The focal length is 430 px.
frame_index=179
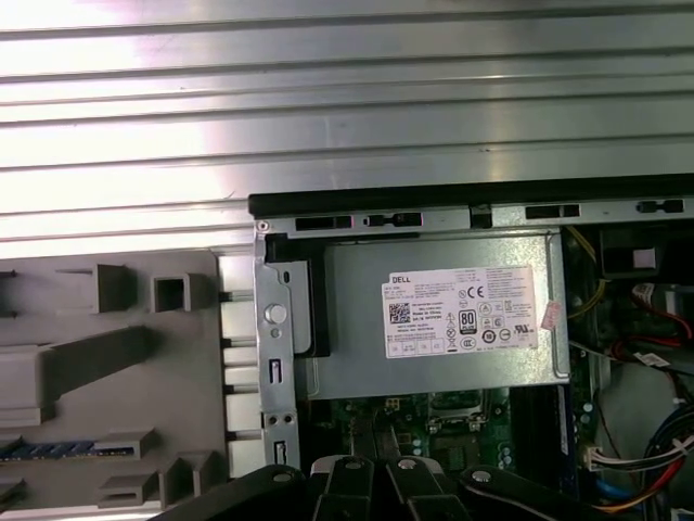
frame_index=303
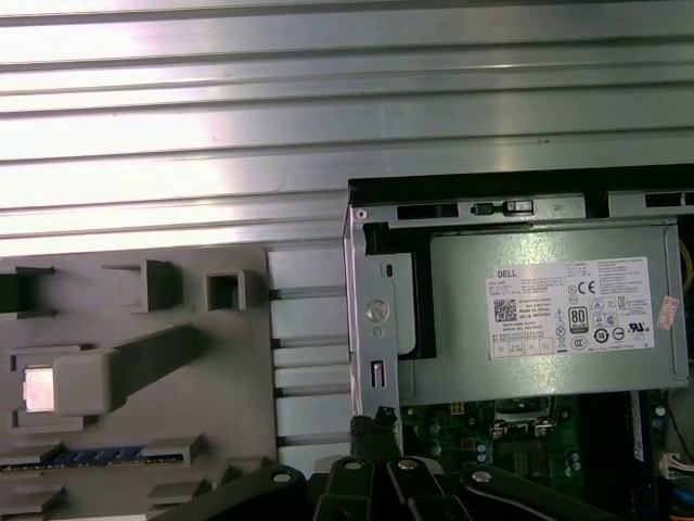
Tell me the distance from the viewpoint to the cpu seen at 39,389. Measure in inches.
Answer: 12.9 inches.
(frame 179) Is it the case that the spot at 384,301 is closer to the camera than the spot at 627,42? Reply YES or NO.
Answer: YES.
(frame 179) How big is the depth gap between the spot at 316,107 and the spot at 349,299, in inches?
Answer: 6.4 inches.
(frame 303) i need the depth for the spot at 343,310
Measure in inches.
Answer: 13.9 inches.
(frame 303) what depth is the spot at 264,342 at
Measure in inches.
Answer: 13.7 inches.
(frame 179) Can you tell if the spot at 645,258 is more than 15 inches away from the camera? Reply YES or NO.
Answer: NO.
